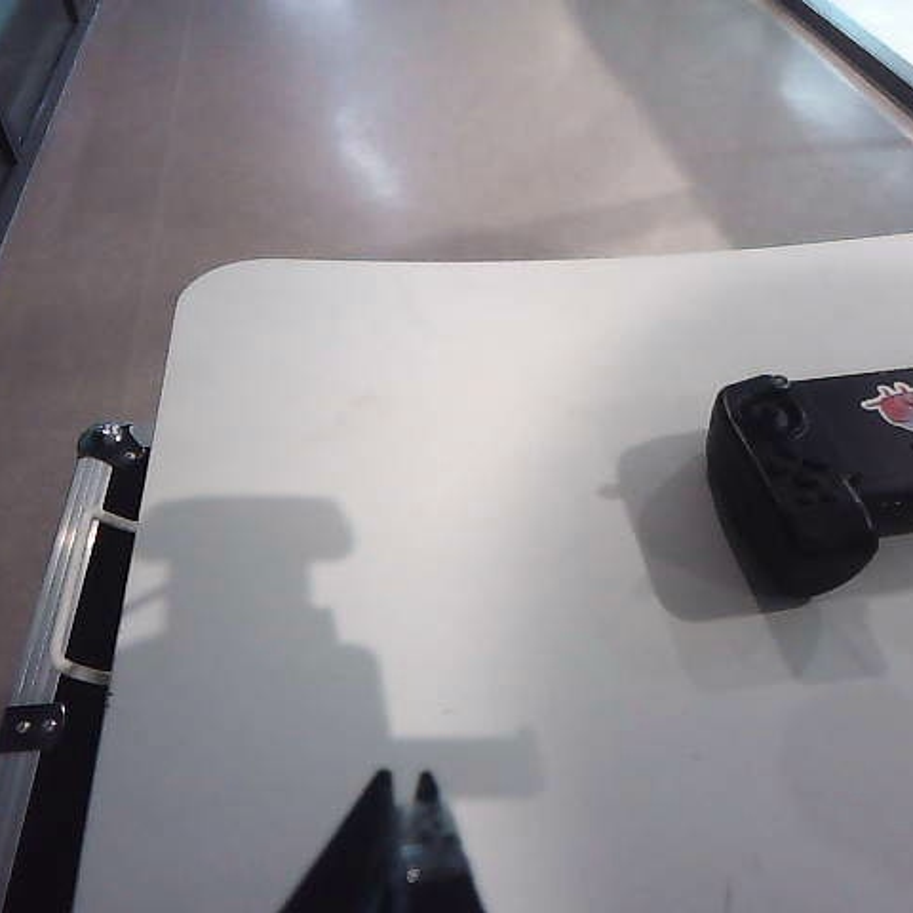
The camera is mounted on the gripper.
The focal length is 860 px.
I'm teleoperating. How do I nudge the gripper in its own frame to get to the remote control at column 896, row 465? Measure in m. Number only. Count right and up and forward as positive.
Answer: 0.188, -0.108, 0.269
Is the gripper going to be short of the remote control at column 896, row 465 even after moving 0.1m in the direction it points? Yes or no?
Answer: yes
